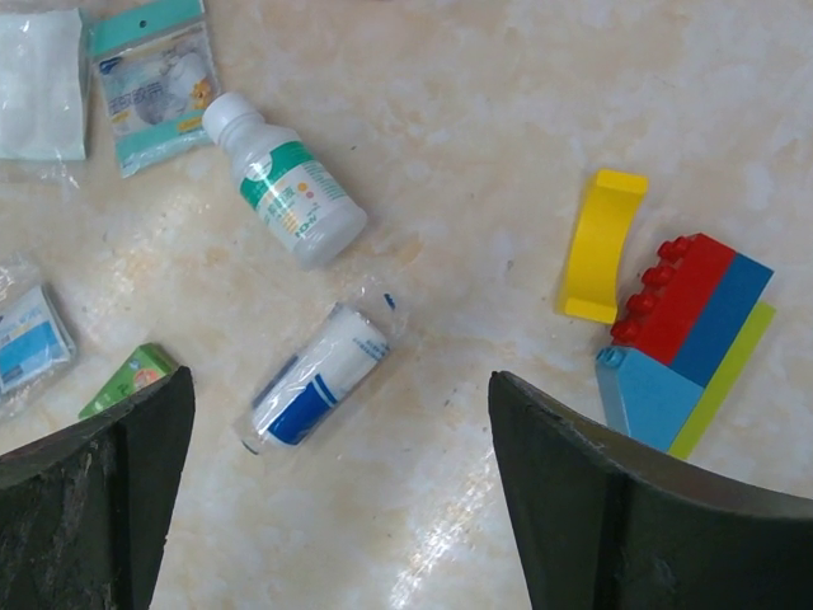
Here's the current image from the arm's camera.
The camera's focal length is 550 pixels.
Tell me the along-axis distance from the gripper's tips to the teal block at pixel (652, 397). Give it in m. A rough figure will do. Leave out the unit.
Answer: 0.06
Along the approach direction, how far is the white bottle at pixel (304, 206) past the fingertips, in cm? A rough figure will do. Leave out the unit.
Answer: 13
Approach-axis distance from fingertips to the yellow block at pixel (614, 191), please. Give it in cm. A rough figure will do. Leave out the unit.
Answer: 14
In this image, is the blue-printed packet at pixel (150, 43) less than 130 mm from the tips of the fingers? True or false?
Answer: False
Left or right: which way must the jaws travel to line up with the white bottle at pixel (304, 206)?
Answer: left
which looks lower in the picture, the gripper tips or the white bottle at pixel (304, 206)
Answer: The gripper tips
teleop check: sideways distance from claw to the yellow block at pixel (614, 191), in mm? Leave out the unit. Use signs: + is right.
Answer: +134
